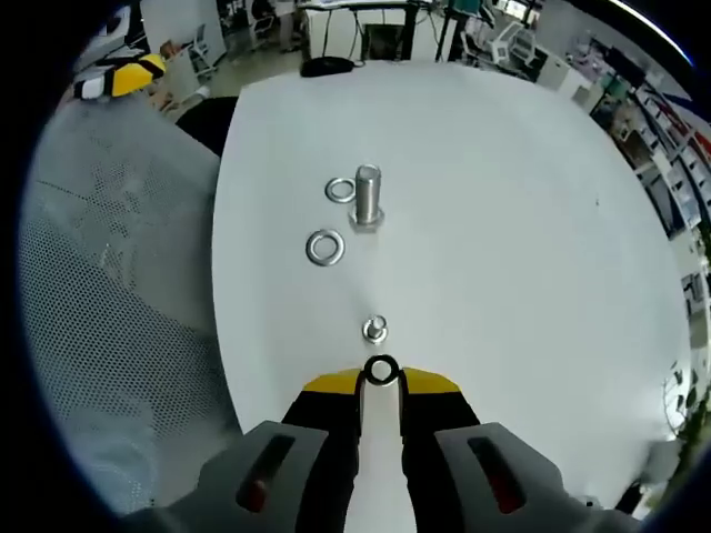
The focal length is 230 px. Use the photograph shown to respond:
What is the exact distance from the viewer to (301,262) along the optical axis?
210 mm

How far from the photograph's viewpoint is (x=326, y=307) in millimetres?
197

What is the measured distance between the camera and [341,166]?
0.831 feet

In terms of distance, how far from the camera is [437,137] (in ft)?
0.926

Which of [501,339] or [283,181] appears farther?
[283,181]

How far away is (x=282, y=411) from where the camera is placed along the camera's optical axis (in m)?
0.162

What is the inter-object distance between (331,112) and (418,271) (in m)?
0.272

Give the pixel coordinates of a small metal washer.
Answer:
(380,370)

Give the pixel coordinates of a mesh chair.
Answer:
[111,289]

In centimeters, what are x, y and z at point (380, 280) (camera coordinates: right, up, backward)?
(0.8, -1.2, -20.6)

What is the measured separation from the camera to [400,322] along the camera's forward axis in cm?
19.4

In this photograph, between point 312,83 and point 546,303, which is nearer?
point 546,303

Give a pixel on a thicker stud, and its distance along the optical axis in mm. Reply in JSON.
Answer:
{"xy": [368, 198], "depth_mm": 181}

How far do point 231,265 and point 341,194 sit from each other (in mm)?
136

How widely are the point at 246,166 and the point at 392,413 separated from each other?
32.3cm

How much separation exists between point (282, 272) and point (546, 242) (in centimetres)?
30.0

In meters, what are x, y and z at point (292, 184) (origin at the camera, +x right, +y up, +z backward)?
(-0.088, 0.092, -0.242)

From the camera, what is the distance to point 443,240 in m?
0.223

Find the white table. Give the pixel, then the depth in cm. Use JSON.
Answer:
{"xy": [500, 223], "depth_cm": 23.5}

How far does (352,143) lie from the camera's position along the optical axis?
26.8 cm

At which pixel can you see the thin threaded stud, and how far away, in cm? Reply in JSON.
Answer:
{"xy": [376, 330], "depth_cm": 19.1}

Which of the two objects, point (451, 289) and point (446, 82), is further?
point (446, 82)
